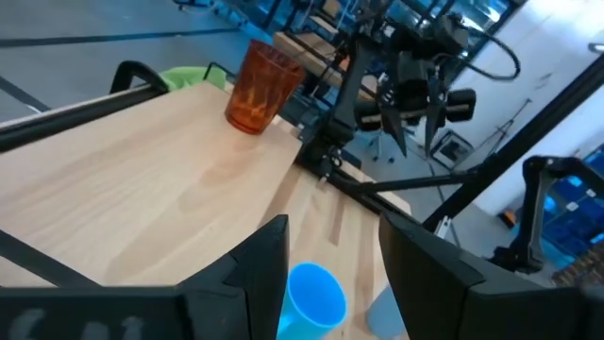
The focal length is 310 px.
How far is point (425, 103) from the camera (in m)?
0.494
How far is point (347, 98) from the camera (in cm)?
74.4
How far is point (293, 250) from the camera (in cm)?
55.1
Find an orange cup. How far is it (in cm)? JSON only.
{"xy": [260, 87], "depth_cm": 41.7}
